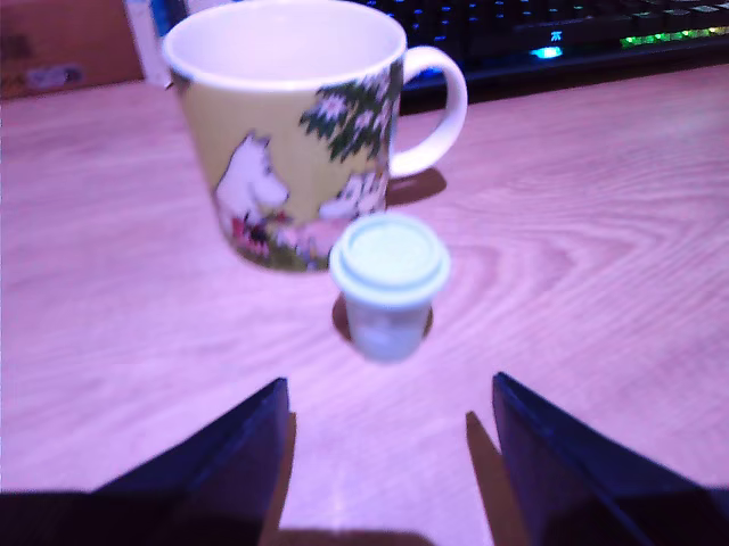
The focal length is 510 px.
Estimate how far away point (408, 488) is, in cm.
14.3
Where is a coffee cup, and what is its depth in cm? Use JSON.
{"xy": [297, 126], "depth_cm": 15.6}
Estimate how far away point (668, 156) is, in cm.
27.5
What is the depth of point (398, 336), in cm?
16.2
